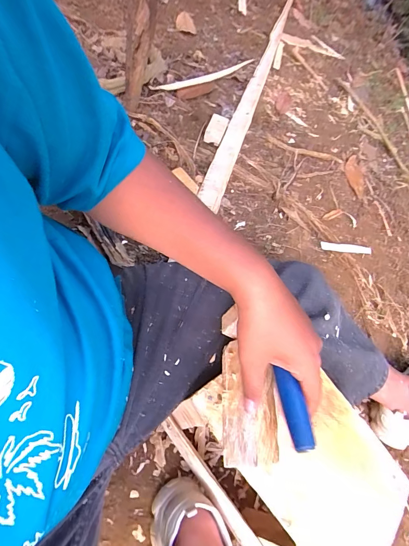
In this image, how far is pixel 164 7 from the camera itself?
1156 millimetres

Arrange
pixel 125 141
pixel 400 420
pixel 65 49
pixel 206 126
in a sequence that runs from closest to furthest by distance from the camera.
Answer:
pixel 65 49 < pixel 125 141 < pixel 400 420 < pixel 206 126

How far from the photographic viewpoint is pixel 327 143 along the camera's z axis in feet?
3.458

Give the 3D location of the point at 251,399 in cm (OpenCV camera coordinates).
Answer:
(4.8, 12.9, 32.7)

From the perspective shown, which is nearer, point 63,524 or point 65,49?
point 65,49

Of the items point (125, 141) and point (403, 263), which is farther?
point (403, 263)

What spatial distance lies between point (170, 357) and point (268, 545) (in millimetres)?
281

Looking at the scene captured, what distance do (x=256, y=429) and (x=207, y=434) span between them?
0.274 m

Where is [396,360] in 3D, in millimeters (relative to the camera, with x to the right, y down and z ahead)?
(518, 235, 865)

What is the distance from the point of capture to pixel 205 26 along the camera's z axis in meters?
1.184

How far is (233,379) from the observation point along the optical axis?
0.372 metres

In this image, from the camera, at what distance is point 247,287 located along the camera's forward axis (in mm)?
294

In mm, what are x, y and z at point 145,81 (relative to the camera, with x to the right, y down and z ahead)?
(-154, -503, 844)

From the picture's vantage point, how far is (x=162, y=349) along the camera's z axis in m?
0.404

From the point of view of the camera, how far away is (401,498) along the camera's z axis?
0.423 meters

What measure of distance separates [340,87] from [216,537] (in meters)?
1.579

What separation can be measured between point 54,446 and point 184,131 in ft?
2.648

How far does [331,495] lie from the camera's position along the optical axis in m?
0.390

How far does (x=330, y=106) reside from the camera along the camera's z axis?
4.041ft

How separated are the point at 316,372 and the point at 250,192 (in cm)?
61.6

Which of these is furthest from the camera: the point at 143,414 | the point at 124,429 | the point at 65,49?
the point at 143,414

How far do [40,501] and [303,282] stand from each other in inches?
16.71

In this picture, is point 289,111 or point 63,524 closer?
point 63,524
